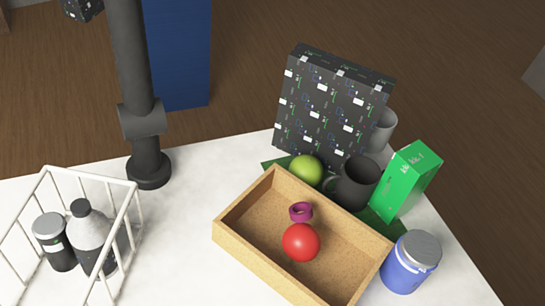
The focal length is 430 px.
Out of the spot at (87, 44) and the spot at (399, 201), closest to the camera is the spot at (399, 201).
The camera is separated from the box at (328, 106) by 913 mm.
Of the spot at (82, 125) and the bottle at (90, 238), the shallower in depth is the bottle at (90, 238).
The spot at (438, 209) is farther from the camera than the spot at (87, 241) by 1459 mm.
